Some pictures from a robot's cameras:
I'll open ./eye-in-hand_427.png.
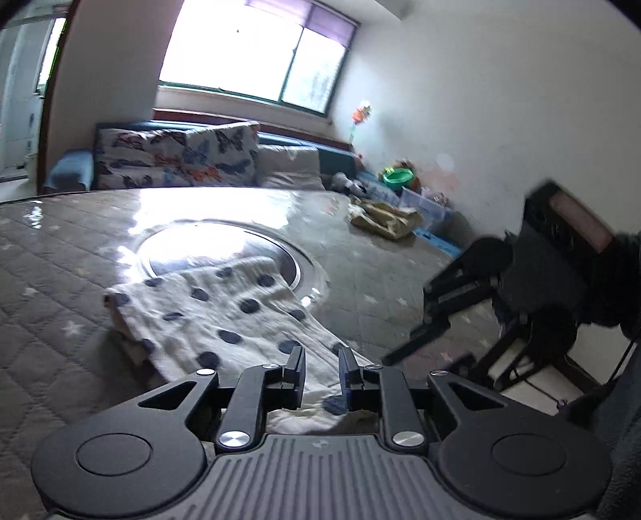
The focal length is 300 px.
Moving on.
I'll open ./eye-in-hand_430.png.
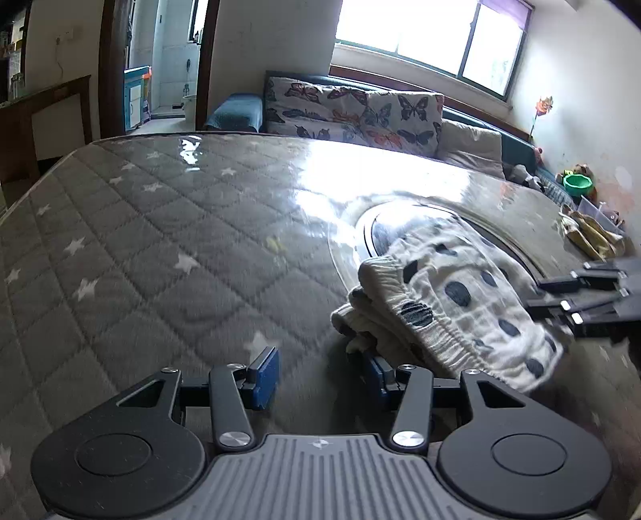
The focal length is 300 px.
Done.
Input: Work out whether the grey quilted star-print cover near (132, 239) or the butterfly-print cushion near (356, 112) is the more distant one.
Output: the butterfly-print cushion
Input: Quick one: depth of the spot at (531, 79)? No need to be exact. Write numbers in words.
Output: two thousand one hundred nineteen millimetres
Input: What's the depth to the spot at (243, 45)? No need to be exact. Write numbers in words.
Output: one thousand five hundred seventy millimetres
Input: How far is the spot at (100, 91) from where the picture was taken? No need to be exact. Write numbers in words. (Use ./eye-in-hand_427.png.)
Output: one thousand three hundred sixty-three millimetres
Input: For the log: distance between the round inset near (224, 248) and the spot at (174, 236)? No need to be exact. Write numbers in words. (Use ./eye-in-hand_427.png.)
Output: ninety-eight millimetres
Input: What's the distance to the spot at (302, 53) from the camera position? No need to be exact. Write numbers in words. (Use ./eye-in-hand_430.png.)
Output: one thousand six hundred seventy-two millimetres
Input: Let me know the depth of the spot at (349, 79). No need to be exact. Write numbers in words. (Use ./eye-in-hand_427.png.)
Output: three thousand one hundred twenty-seven millimetres
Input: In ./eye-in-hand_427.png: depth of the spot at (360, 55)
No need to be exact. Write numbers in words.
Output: two thousand nine hundred twenty millimetres
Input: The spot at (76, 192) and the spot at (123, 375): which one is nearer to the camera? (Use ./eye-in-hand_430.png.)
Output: the spot at (123, 375)
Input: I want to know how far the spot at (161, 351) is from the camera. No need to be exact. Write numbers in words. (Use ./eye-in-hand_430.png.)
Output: one hundred seventy-eight millimetres
